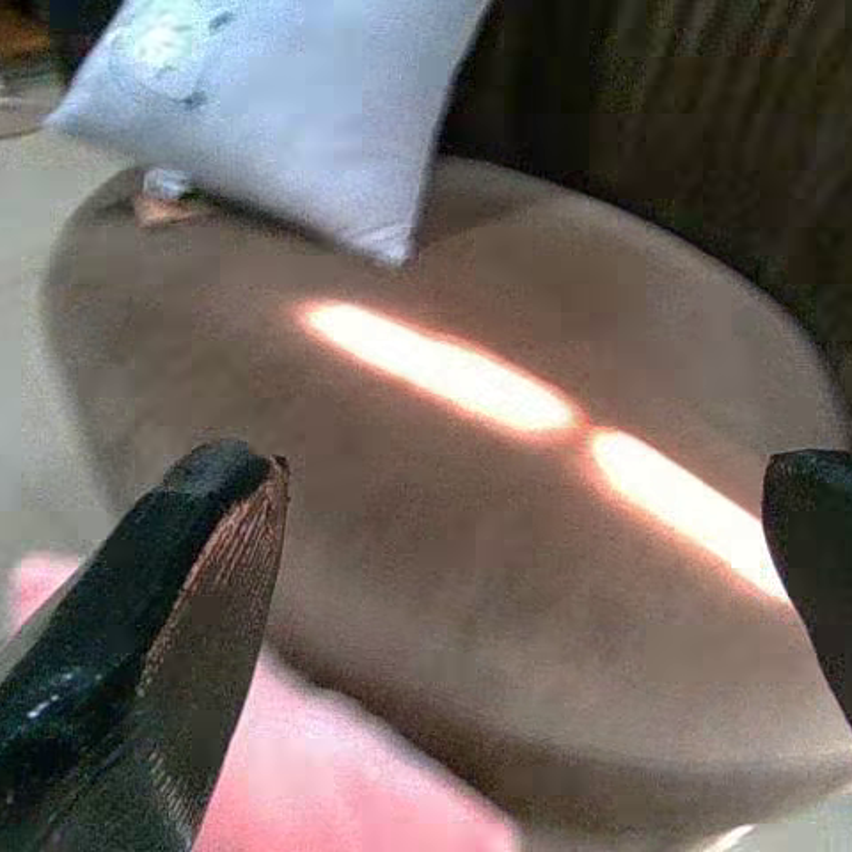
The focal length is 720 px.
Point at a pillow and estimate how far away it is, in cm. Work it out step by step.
Location: (295, 107)
Edges: (107, 30), (435, 130)
Apparent size = √((435 - 107)² + (130 - 30)²) = 343 px
True size ≈ 23.3 cm
Depth = focal length · true size / apparent size = 720 · 23.3 / 343 = 48.9 cm
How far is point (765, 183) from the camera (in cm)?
59.9
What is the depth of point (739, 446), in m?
0.452
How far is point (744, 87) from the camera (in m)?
0.591
